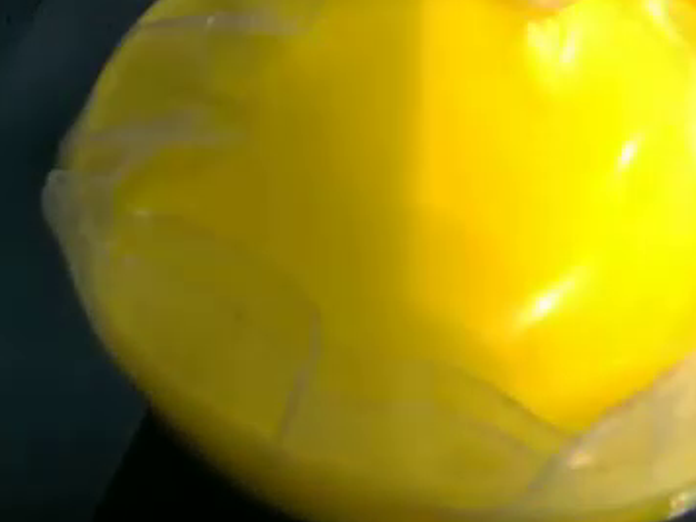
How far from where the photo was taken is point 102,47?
0.396m

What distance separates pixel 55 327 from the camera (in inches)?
11.18

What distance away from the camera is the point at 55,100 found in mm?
368

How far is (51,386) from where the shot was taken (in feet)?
0.880

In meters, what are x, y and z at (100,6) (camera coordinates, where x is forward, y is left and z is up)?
(0.419, 0.162, 0.166)

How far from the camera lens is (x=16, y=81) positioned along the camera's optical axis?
376 mm

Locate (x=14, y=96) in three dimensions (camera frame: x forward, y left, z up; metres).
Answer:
(0.368, 0.192, 0.094)

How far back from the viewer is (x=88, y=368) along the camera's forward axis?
0.898ft

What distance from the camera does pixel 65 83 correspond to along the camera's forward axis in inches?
14.80

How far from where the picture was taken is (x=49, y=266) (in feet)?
0.997

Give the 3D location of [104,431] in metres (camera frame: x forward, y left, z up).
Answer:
(0.259, 0.098, -0.069)

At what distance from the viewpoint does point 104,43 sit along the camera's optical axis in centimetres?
39.8
